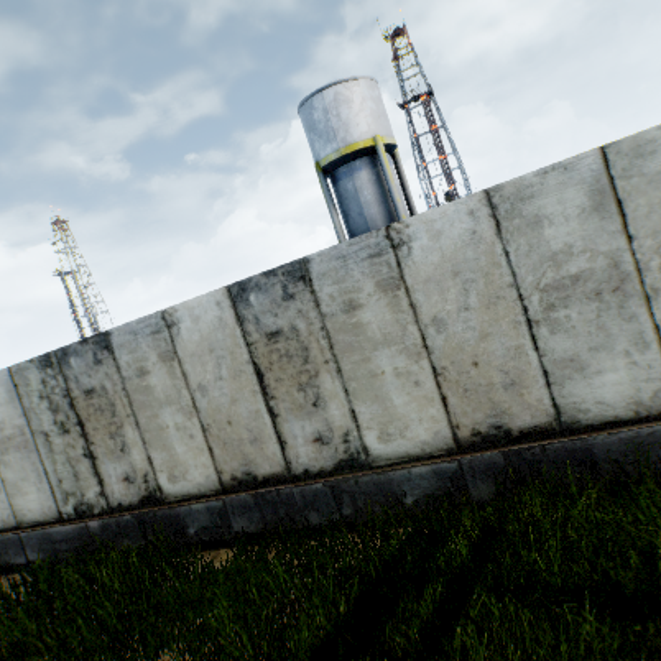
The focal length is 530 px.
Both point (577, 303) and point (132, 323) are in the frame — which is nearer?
point (577, 303)

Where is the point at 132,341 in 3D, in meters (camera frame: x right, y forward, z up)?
(-3.10, 8.24, -0.16)

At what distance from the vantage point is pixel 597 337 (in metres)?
5.74

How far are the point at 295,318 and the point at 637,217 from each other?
163 inches

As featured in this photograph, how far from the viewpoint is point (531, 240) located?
5817 mm

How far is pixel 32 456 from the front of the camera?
9.59 meters

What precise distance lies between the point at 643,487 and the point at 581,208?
2.91 metres

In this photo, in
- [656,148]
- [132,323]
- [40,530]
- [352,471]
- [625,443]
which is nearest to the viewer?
[656,148]

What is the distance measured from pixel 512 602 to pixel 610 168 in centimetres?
428

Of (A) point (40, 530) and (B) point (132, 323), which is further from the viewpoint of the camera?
(A) point (40, 530)

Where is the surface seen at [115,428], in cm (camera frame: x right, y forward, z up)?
(-353, 869, -160)

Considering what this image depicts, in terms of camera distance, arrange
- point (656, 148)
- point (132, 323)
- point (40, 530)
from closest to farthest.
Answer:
1. point (656, 148)
2. point (132, 323)
3. point (40, 530)

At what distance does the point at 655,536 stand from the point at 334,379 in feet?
12.8

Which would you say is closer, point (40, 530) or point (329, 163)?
point (40, 530)

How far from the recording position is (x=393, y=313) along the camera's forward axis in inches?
258

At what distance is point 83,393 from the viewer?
348 inches

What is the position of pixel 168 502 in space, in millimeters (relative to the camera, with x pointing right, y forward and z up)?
(-2606, 8523, -2760)

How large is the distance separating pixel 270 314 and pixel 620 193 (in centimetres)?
441

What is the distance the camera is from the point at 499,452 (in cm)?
632

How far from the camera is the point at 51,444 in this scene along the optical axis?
30.7 ft

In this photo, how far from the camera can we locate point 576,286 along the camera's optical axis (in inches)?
225

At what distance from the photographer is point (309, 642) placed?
4.88 m

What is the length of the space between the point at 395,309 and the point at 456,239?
1.13 meters
